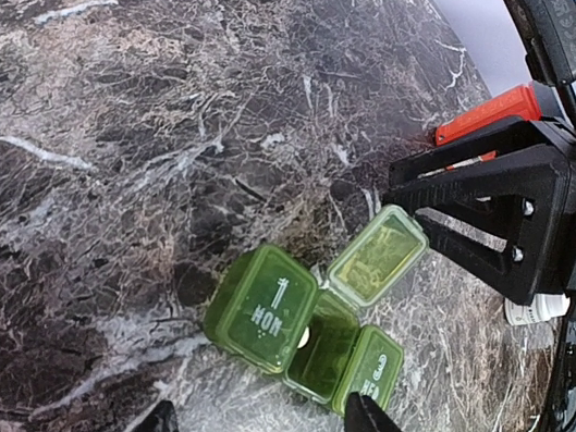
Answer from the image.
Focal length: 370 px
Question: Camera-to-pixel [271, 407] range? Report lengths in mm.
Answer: 138

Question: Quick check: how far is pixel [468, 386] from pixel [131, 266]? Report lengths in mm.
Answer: 243

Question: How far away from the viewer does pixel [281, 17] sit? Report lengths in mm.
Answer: 211

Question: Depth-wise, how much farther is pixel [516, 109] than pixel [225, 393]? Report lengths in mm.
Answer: 99

